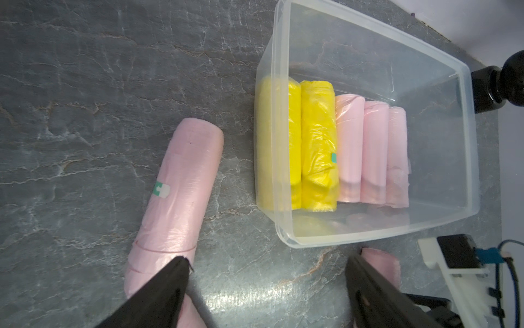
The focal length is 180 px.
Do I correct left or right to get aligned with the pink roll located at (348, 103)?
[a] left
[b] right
[b] right
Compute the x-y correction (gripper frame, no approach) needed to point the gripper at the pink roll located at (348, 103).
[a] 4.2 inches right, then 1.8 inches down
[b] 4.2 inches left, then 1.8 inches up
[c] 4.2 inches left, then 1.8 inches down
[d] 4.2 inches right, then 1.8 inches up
[d] 4.2 inches right, then 1.8 inches up
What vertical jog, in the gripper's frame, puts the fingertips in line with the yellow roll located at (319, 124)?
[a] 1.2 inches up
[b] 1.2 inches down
[a] 1.2 inches up
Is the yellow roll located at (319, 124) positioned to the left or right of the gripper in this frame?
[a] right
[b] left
[a] right
